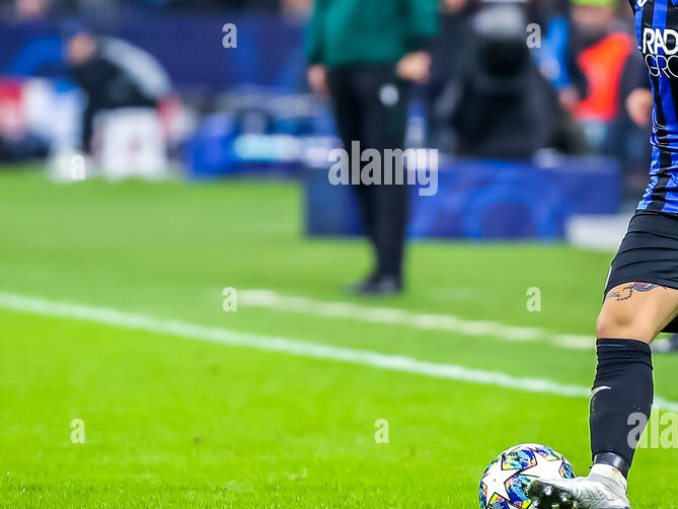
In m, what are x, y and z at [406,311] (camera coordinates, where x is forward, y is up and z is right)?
(10.76, -0.30, 0.36)

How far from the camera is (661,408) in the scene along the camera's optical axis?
7703mm

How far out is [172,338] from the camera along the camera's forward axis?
9.76 metres

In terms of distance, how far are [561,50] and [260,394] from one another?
975 centimetres

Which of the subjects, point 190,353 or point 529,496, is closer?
point 529,496

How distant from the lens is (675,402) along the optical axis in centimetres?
788

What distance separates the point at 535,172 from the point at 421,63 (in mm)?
3844

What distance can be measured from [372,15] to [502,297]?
1726 millimetres

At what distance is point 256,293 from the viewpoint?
11581 mm

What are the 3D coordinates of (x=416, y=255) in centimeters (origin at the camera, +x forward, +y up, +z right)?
(1371, 0, 52)

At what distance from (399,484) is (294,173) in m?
15.6

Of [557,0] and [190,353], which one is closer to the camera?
[190,353]

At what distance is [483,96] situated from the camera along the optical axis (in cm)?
1468

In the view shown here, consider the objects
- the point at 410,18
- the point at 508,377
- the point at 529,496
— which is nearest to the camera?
the point at 529,496

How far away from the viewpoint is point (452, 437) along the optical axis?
7186mm

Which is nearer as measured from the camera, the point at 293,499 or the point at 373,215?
the point at 293,499

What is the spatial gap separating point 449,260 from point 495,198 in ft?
4.44

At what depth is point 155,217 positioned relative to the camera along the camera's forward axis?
665 inches

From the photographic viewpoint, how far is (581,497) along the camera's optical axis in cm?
531

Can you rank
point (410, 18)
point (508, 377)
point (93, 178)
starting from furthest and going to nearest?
point (93, 178) → point (410, 18) → point (508, 377)

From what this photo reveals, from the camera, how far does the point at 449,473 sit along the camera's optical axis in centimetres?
651

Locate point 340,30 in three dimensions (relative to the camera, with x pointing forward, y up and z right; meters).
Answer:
(11.27, 1.23, 0.01)

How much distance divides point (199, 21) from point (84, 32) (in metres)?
1.80
